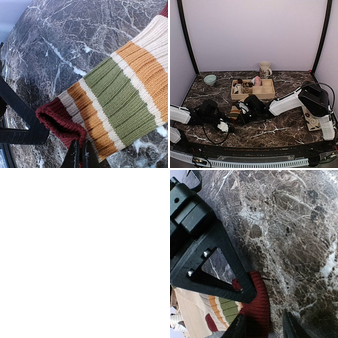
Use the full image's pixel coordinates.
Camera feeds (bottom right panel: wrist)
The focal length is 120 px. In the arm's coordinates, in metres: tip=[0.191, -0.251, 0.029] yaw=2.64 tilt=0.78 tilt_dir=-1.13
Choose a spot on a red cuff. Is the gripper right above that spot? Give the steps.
Red cuff: at (257, 299)
Going straight down, the gripper lands at: (278, 309)
Error right in the picture ~ -0.018 m
Error up in the picture ~ 0.010 m
Picture right, in the arm's axes = (cos(yaw), sin(yaw)) = (cos(2.64), sin(2.64)) = (-0.877, 0.481)
Picture up, in the arm's axes = (-sin(yaw), cos(yaw)) = (-0.481, -0.877)
Move = error right * picture right + error up * picture up = -0.018 * (-0.877, 0.481) + 0.010 * (-0.481, -0.877) = (0.011, -0.017) m
New position = tip + move = (0.191, -0.251) + (0.011, -0.017) = (0.202, -0.268) m
Distance to move = sqrt(0.011**2 + (-0.017)**2) = 0.02025 m
Lined up (within 0.02 m)? 0.02025 >= 0.02, so no
